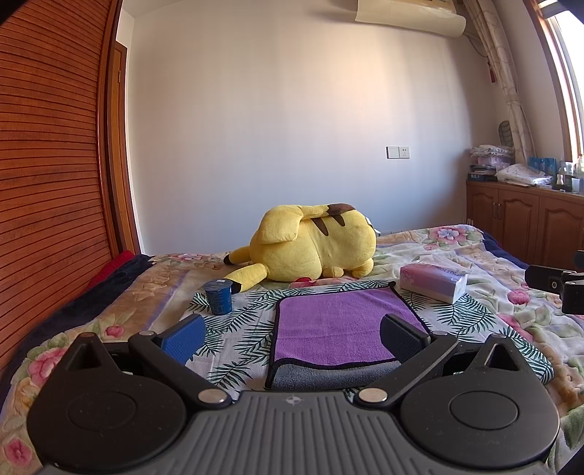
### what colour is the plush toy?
yellow with brown patches

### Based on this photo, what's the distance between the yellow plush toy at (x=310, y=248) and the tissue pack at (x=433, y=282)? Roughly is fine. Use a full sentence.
The yellow plush toy at (x=310, y=248) and the tissue pack at (x=433, y=282) sit about 359 millimetres from each other.

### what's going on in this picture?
a room with patterned cloths spread out under a purple cloth, a stuffed toy, a small box and a blue container, with a black gripper in the foreground.

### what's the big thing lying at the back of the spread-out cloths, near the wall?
it's a stuffed animal toy with brown patches.

